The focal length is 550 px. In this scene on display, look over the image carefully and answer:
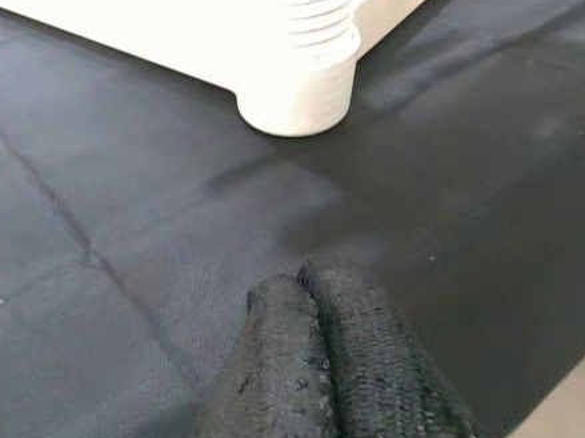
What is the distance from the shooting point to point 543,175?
0.221m

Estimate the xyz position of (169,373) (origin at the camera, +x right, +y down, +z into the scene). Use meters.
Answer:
(-0.037, 0.046, 0.162)

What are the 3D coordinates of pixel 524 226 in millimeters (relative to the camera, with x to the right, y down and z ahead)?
(89, 3, 214)

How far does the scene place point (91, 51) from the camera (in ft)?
1.008

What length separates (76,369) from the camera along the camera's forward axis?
16.2 centimetres

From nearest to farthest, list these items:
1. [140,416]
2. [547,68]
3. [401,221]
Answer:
[140,416] → [401,221] → [547,68]

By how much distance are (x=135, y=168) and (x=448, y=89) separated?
148 millimetres

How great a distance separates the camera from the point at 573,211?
22.8cm

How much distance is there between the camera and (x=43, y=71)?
0.291 metres

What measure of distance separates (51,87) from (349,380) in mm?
269

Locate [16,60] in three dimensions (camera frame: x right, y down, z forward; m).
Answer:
(-0.153, -0.088, 0.299)

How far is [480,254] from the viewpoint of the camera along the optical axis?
0.654 feet

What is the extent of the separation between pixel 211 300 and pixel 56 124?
0.135 m

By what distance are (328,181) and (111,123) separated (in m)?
0.111

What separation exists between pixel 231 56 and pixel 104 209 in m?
0.097

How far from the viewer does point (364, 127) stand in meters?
0.245

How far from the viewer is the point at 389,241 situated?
19.4cm

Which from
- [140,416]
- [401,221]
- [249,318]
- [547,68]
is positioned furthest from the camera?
[547,68]

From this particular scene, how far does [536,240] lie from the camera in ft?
0.705

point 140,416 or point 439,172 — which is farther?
point 439,172

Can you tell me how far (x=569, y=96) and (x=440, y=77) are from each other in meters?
0.058

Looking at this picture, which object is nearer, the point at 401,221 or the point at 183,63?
the point at 401,221

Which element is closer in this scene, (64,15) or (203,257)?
(203,257)
